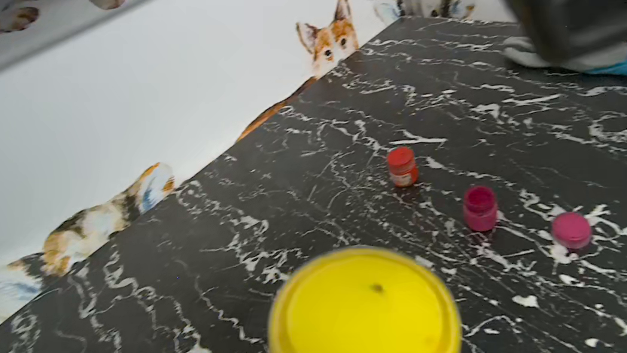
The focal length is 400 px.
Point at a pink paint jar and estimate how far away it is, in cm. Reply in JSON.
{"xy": [480, 205], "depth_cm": 40.7}
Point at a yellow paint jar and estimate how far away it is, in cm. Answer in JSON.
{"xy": [364, 313], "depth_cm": 6.4}
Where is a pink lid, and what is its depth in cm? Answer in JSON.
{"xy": [571, 231], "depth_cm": 37.9}
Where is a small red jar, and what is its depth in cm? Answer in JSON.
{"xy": [399, 160], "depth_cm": 48.1}
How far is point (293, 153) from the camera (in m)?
0.609
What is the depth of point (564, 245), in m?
0.377
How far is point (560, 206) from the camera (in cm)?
41.4
